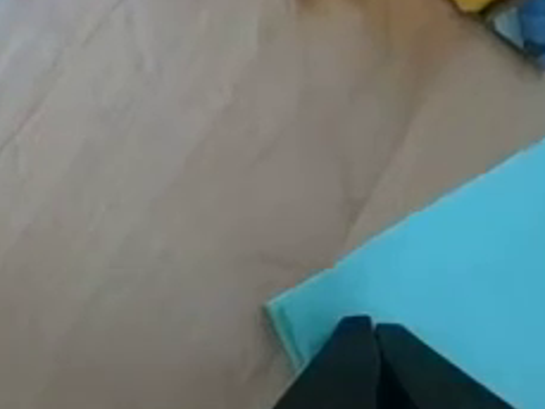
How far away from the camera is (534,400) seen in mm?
123

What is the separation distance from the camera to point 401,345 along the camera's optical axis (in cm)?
9.7

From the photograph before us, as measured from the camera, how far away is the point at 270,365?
4.51 inches

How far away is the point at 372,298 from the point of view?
11.8cm

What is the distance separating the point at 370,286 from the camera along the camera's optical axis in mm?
119

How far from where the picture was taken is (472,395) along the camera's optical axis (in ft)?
0.263

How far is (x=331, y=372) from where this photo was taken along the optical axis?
0.289 feet

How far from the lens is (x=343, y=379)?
0.085 metres

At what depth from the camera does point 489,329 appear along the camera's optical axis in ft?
0.406

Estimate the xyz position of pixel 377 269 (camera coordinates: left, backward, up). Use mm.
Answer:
(-16, -119, -10)
